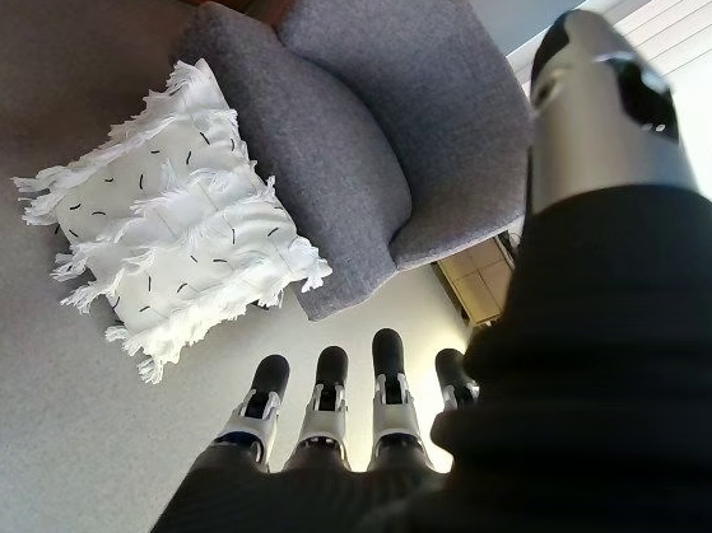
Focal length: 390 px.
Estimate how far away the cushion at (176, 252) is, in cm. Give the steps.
Physical size ≈ 34.6 cm
Edges: (108, 140), (219, 323)
Size in pixels = √((219 - 108)² + (323 - 140)²) = 214 px
Depth = focal length · physical size / size in pixels = 390 · 34.6 / 214 = 63.1 cm
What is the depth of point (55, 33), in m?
0.87
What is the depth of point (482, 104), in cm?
111.8
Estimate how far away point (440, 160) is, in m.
1.14
